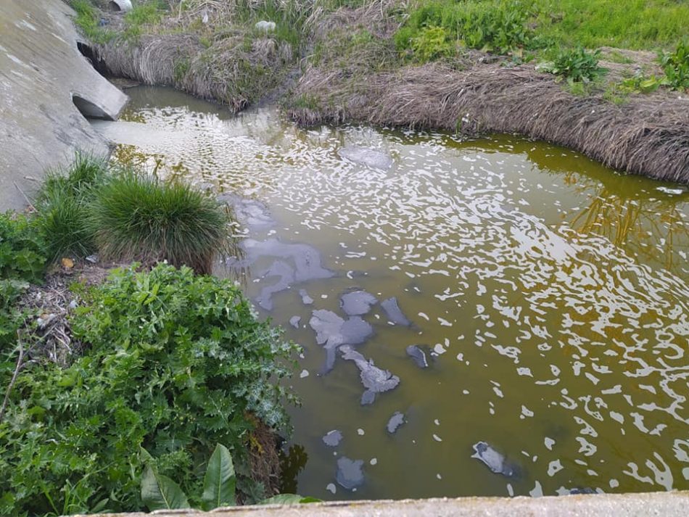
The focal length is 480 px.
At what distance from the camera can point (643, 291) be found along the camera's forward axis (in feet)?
13.6

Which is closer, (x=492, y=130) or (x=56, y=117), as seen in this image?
(x=56, y=117)

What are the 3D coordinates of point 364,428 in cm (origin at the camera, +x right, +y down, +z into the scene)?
(13, 107, 304)

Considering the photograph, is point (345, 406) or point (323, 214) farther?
point (323, 214)

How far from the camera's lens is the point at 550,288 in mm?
4156

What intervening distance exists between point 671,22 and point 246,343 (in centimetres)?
966

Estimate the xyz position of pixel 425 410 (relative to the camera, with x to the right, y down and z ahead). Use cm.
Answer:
(53, 99, 315)

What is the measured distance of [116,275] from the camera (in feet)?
9.30

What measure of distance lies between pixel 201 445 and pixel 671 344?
3400mm

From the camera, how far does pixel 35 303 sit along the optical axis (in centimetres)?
295

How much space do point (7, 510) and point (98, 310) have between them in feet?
3.56

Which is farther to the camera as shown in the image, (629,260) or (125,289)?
(629,260)

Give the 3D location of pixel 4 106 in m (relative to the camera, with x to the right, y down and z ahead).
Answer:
(-3.68, -1.64, 5.24)

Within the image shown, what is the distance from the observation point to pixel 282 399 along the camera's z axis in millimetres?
3146

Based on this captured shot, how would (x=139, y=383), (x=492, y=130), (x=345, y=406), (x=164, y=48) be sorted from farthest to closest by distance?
(x=164, y=48) > (x=492, y=130) > (x=345, y=406) > (x=139, y=383)

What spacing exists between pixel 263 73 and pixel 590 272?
7095 millimetres

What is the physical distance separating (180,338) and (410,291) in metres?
2.28

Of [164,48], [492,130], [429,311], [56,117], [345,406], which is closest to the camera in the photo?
[345,406]

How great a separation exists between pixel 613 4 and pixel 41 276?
1052cm

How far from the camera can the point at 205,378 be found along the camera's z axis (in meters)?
2.33

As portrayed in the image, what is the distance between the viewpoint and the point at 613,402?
3.17 meters

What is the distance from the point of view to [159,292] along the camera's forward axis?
2.65 metres

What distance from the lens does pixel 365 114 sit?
7988 mm
